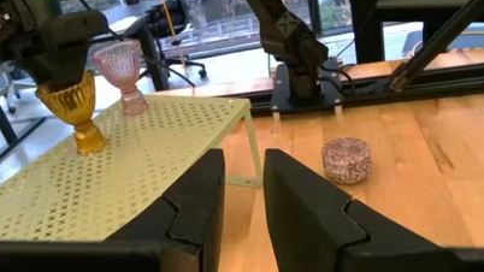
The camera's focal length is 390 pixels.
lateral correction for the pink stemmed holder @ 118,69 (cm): 12.3 to the left
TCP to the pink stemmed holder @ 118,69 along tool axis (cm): 38.2
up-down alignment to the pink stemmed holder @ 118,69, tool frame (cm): 8.0 down
